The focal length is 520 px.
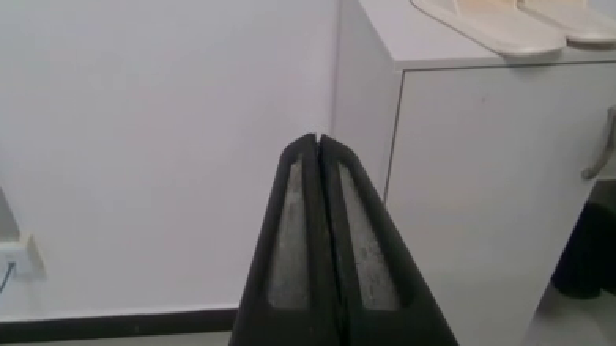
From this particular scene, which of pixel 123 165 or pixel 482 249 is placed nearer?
pixel 482 249

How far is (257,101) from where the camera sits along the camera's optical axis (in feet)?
2.250

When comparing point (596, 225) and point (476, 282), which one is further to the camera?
point (596, 225)

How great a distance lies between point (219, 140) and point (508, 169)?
38.3 cm

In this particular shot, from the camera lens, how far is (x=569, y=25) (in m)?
0.439

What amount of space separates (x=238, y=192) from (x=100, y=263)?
26.9 cm

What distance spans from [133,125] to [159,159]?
0.214 feet

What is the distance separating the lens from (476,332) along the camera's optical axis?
0.684 meters

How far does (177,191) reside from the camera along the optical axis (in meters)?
0.756

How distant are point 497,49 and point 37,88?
538 mm

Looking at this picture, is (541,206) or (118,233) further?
(118,233)

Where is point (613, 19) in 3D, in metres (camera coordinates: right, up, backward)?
(0.265, 0.134, -0.461)

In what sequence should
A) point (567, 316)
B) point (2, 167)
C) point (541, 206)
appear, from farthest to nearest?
point (567, 316) → point (2, 167) → point (541, 206)

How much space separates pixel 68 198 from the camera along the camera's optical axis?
2.410 feet

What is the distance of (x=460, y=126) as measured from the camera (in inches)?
18.03

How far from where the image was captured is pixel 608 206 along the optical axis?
31.81 inches

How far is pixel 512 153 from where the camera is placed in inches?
19.24

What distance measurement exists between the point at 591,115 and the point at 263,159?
416 millimetres

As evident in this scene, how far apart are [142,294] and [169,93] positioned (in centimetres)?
39.9

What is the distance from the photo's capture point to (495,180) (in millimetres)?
506

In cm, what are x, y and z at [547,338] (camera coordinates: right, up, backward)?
(39.3, -27.4, -86.8)

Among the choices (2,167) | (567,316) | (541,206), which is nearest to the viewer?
(541,206)

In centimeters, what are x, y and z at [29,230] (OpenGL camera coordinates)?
(-43.1, -8.8, -76.0)
